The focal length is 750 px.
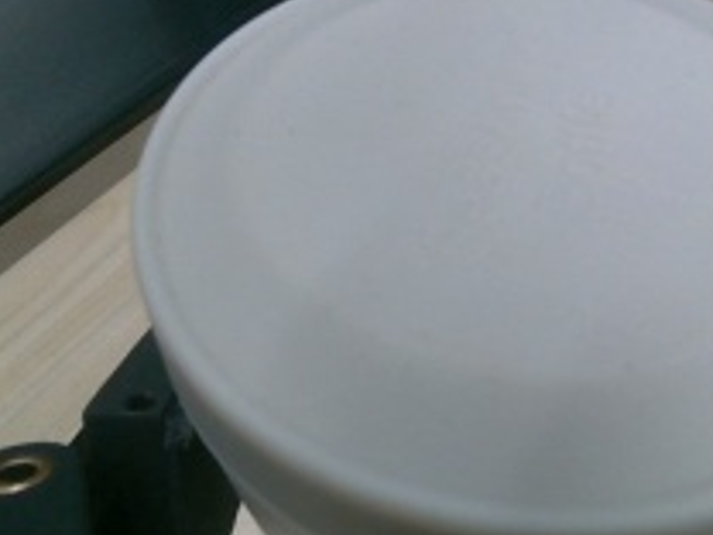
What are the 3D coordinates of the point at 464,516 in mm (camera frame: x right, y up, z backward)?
(7, -16, -48)

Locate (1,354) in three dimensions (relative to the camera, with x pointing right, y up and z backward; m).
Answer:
(-0.083, -0.021, -0.179)

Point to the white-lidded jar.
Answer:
[526, 279]

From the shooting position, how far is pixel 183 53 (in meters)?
0.244

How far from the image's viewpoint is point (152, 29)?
0.251m

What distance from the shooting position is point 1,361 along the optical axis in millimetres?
178

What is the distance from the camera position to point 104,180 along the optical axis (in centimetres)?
21.3

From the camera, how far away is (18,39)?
0.246 metres

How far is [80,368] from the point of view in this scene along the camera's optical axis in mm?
179

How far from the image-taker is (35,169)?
0.206 m

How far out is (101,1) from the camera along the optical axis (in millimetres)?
260

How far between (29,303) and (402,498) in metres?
0.162
